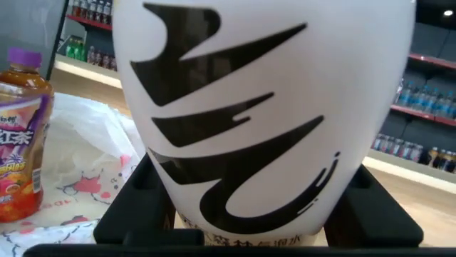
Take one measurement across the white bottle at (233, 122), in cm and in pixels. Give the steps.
Physical span ≈ 6.7 cm
Endpoints: (135, 122), (382, 122)
Span in the image = 382 − 135 = 247 px
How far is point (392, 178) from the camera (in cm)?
51.4
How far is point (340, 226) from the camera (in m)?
0.079
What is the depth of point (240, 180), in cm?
6.1
